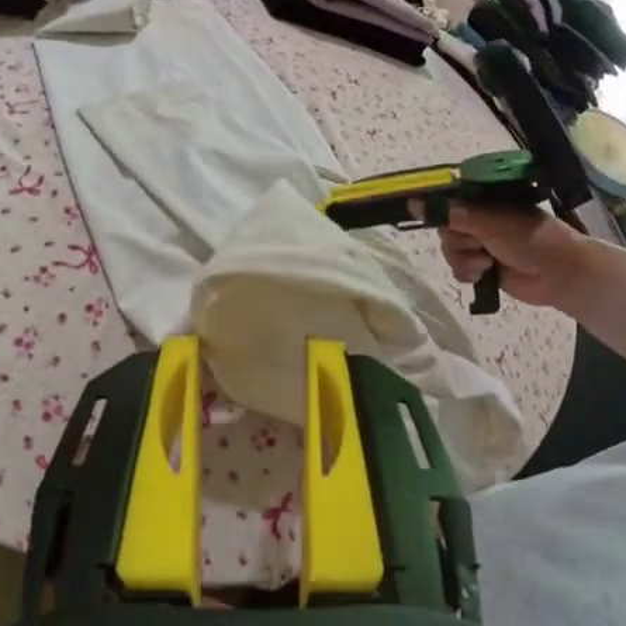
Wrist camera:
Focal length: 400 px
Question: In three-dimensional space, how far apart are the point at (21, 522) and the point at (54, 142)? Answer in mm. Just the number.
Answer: 280

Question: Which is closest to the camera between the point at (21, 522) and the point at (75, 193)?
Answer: point at (21, 522)

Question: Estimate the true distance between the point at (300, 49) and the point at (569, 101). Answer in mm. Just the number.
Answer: 789

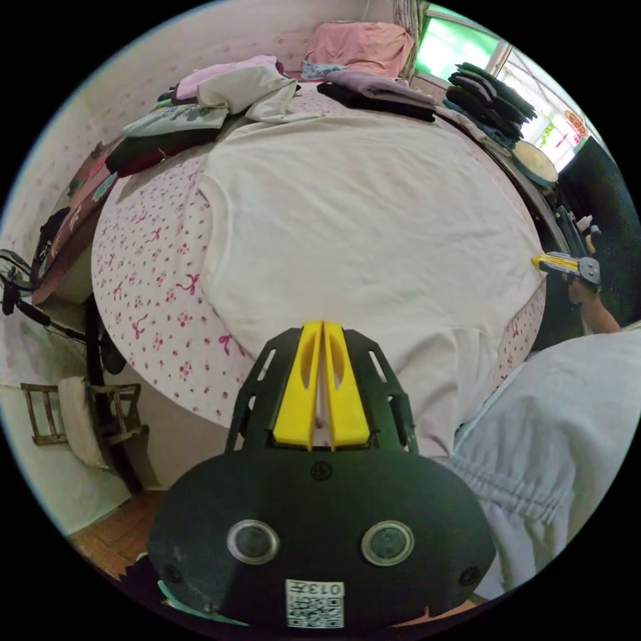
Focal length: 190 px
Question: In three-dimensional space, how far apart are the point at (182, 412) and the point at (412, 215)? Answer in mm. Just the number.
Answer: 373

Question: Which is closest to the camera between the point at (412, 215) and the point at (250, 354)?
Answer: point at (250, 354)

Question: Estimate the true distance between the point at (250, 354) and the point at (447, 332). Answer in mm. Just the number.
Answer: 212

